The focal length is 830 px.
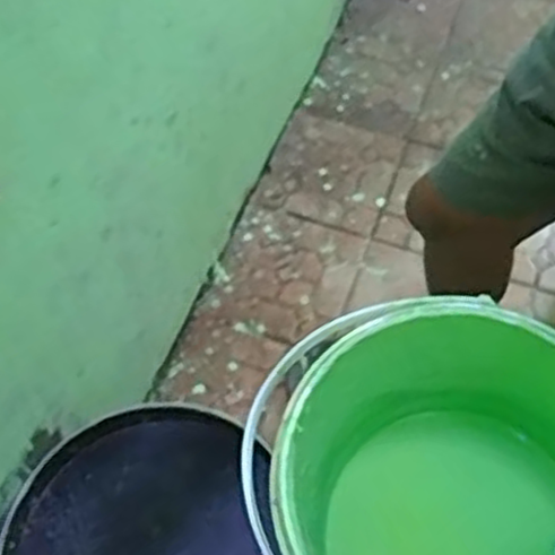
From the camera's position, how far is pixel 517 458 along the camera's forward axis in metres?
0.58

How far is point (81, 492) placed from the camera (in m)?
0.89

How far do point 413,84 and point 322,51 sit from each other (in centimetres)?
16.7

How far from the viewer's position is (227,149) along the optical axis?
1.14 m

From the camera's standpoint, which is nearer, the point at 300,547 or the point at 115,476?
the point at 300,547

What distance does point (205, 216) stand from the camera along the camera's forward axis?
3.687 feet

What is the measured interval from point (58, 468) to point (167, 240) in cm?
28.7

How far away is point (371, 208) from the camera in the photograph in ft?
4.22

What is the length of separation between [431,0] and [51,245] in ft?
3.29

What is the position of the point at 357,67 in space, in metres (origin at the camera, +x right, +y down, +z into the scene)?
(0.141, -0.367, 1.417)

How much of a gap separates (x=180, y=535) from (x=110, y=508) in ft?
0.26

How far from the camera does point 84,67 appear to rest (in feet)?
2.33

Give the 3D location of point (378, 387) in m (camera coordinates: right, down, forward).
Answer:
(0.066, 0.070, 0.542)

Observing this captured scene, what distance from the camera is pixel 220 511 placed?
885mm

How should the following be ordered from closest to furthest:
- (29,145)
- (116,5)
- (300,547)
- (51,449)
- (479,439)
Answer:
(300,547) < (479,439) < (29,145) < (116,5) < (51,449)

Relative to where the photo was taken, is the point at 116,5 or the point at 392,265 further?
the point at 392,265

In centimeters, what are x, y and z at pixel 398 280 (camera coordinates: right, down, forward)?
(17.9, 0.4, 121.8)

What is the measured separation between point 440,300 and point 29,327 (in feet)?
1.45

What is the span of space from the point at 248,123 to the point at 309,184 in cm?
16.9

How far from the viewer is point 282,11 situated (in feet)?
3.94

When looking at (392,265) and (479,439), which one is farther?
(392,265)

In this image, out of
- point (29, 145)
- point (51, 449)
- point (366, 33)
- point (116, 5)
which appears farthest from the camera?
point (366, 33)

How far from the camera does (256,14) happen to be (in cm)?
108.6
